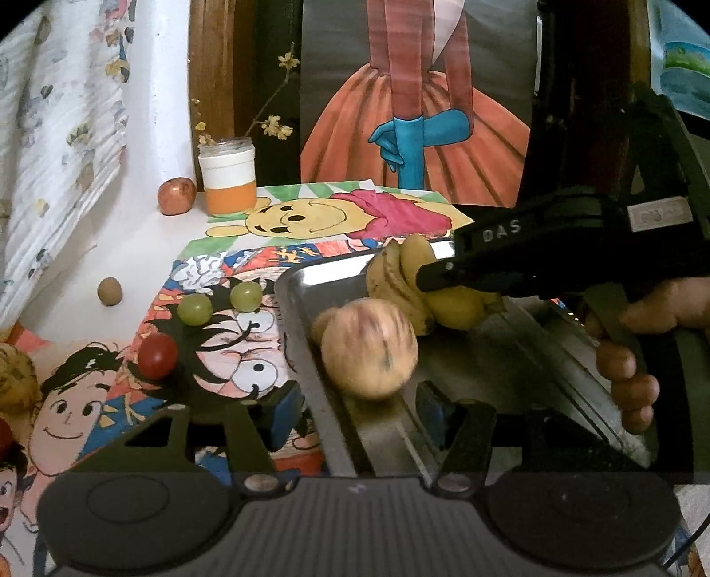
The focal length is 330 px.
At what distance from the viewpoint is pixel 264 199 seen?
19.24 inches

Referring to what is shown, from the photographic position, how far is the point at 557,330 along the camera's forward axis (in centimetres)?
22.1

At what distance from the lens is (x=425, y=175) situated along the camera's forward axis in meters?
0.753

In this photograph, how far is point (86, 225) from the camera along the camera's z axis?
28.6 centimetres

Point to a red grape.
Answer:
[159, 355]

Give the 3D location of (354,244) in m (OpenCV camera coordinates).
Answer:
(-0.003, -0.063, 0.330)

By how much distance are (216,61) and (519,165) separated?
76.3 cm

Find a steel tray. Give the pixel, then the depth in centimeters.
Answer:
(289, 284), 26.6 centimeters

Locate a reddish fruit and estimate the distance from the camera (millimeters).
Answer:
[176,195], 426 millimeters

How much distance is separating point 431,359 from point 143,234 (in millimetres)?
412

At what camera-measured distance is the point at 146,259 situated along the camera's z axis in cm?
32.5

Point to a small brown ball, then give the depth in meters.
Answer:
[109, 291], 0.242 meters

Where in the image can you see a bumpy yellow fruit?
(16, 377)

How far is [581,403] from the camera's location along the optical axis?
170 mm

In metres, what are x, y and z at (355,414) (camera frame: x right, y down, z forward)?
(-0.001, 0.058, 0.173)

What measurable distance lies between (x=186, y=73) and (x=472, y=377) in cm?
58.4

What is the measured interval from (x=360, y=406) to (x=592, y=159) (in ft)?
2.831

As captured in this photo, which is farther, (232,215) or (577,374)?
(232,215)

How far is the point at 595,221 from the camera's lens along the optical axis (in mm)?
99

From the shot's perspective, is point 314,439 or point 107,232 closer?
point 314,439

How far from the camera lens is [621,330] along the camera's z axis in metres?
0.121

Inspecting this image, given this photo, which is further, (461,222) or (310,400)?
(461,222)
